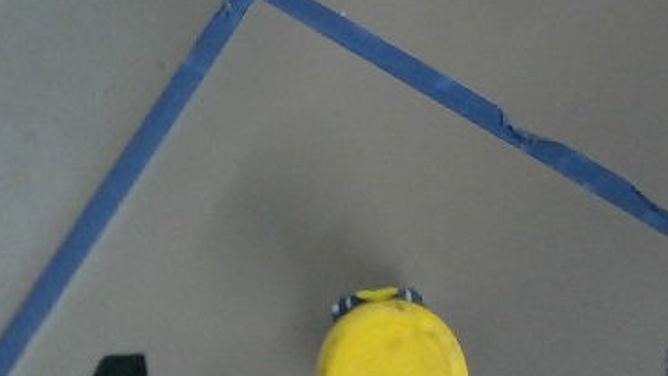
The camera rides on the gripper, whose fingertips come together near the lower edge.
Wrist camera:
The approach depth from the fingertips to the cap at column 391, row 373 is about 5 cm.
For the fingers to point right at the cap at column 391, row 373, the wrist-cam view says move down.
